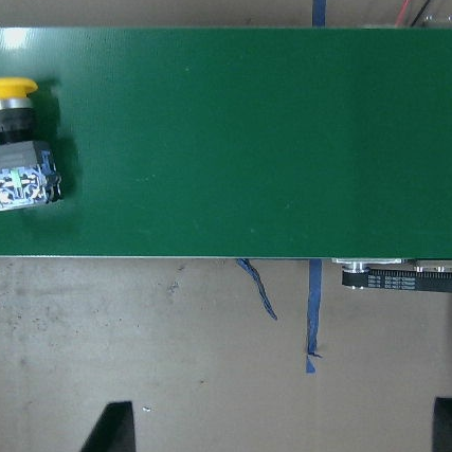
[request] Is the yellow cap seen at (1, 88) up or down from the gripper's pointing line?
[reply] To aim directly at the yellow cap seen at (1, 88), the end effector must shift, in its own frame, up.
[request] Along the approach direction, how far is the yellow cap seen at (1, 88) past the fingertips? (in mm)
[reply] The forward offset of the yellow cap seen at (1, 88) from the gripper's fingertips along the gripper's axis is 161 mm.
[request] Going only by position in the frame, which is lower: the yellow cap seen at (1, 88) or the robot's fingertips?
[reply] In the frame, the robot's fingertips appear lower than the yellow cap seen at (1, 88).
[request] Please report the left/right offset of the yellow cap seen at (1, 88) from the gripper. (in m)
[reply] The left-right offset of the yellow cap seen at (1, 88) with respect to the end effector is 0.164 m to the left.
